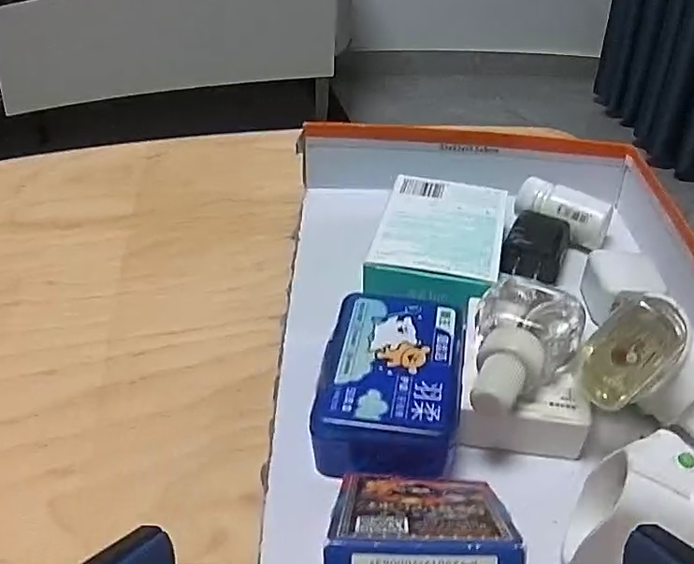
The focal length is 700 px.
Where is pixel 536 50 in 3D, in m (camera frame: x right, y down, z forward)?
(0.489, -0.629, 1.743)

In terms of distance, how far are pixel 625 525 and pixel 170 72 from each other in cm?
113.1

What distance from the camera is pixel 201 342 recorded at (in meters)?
0.36

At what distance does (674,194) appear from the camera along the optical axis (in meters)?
1.31

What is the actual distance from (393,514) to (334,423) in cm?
6.9

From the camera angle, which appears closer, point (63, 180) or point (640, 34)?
point (63, 180)

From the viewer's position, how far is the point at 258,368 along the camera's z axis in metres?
0.34

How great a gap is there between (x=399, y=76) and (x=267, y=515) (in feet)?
5.27

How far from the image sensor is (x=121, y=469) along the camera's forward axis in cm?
29.0

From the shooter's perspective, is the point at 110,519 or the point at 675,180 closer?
the point at 110,519

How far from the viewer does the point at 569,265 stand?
0.41 meters

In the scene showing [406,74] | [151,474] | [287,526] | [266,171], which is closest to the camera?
[287,526]

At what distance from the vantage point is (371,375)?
0.29 metres

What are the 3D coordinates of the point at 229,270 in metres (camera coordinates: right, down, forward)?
(-0.069, -0.007, 0.409)

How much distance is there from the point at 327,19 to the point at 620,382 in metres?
1.03

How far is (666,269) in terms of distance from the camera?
39.3cm

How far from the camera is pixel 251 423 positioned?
0.31 meters

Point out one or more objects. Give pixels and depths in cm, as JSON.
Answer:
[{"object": "white flat box", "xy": [531, 423], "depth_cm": 28.4}, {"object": "wooden table", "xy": [31, 343], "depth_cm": 35.7}, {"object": "TV console", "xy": [162, 16], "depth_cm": 110.0}]
